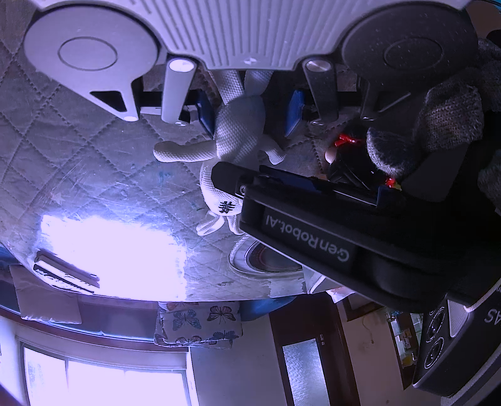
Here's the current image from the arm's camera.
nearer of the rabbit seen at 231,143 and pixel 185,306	The rabbit seen at 231,143
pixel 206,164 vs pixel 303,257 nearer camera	Pixel 303,257
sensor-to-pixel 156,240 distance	0.283 m
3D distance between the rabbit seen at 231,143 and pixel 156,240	0.209 m
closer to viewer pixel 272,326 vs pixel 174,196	Pixel 174,196
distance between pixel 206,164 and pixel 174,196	0.085 m
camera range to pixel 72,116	0.134 m
